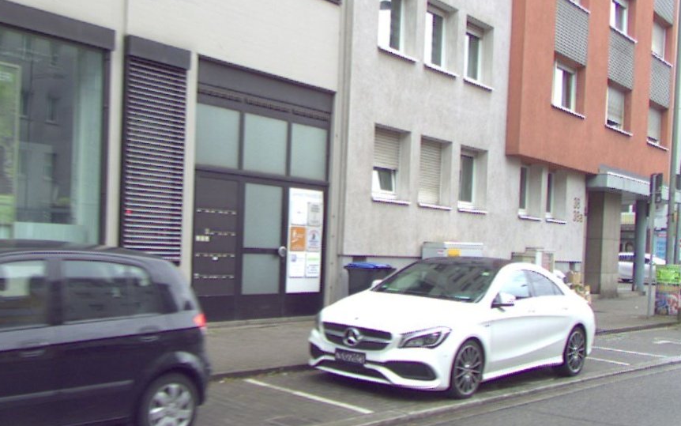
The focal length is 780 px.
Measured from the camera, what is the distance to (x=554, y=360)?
397 inches

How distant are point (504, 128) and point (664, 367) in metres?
8.71

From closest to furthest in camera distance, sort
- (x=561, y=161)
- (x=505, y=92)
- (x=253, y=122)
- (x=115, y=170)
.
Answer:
(x=115, y=170)
(x=253, y=122)
(x=505, y=92)
(x=561, y=161)

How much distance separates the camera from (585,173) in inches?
936

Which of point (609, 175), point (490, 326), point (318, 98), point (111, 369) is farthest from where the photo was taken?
point (609, 175)

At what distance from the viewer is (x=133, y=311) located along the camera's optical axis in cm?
554

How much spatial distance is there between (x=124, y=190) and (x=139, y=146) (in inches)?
40.2

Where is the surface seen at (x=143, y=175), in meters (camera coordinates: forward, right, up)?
(11.17, -2.85, 0.54)

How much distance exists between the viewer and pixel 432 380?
8.12 metres

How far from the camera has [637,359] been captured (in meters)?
12.4

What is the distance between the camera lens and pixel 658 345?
14298mm

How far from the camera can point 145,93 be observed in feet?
38.9

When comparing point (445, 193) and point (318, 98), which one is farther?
point (445, 193)

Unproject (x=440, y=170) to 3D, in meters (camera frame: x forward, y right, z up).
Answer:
(17.71, 2.08, 0.87)

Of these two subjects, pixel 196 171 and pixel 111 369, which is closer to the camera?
pixel 111 369

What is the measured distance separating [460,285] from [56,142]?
722cm

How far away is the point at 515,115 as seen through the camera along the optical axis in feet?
64.8

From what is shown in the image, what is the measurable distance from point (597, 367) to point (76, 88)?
8.00 meters

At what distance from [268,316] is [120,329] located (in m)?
7.82

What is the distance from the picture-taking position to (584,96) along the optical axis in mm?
22990

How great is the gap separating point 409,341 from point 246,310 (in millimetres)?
4997

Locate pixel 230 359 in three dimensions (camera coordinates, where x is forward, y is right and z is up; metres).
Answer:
(8.99, -1.27, -1.63)

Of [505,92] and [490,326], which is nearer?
[490,326]
